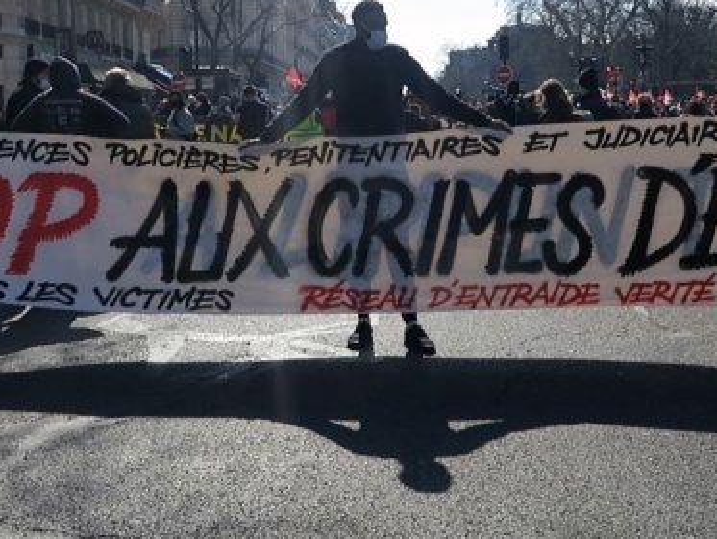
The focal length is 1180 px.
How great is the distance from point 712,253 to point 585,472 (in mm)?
2372

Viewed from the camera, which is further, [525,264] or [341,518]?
[525,264]

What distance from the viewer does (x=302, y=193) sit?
7.15 meters

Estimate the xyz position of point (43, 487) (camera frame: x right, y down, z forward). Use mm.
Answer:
(-1266, 876, 4770)

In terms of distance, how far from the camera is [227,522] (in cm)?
436

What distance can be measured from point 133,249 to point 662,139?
3.21m

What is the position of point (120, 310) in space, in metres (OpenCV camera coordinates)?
(-1.43, 0.25, 7.12)

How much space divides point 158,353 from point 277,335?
89cm

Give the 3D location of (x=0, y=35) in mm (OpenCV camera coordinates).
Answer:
(-14397, -9407, 47621)

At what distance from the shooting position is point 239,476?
4.91 meters

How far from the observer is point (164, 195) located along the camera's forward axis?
23.6 ft

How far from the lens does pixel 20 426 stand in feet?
18.8

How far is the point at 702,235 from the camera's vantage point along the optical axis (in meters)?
6.82

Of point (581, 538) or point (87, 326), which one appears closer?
point (581, 538)

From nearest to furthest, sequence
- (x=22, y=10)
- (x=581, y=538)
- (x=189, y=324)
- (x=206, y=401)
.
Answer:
(x=581, y=538) → (x=206, y=401) → (x=189, y=324) → (x=22, y=10)

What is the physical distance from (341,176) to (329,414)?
5.92ft

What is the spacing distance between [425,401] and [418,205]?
1439 millimetres

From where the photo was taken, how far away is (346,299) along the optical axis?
7050 mm

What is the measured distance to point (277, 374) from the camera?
680 cm

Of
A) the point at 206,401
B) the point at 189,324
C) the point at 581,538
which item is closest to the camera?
the point at 581,538

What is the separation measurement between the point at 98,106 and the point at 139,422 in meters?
4.16

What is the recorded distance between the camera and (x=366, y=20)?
7197mm

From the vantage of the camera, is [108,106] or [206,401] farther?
[108,106]
